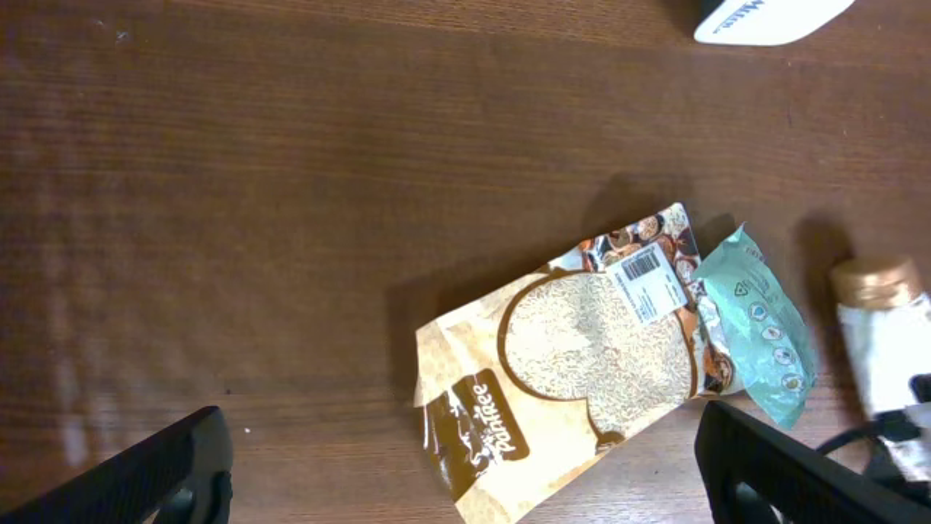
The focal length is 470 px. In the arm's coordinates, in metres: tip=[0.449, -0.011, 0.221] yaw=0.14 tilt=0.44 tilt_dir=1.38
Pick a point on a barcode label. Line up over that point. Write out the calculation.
Barcode label: at (645, 277)
Where the gripper would land: (413, 299)
Error right in the image ≈ 0.162 m
Error up in the image ≈ 0.016 m
Image right, in the arm's axes = (cos(yaw), sin(yaw)) = (cos(0.14), sin(0.14)) = (0.990, 0.140)
Image up, in the arm's axes = (-sin(yaw), cos(yaw)) = (-0.140, 0.990)
Move = error right * image right + error up * image up = 0.162 * (0.990, 0.140) + 0.016 * (-0.140, 0.990) = (0.158, 0.039) m
New position = tip + move = (0.449, -0.011) + (0.158, 0.039) = (0.607, 0.028) m
Length of the move = sqrt(0.158^2 + 0.039^2) = 0.163 m
Lined up to begin with (within 0.02 m)? 0.163 >= 0.02, so no
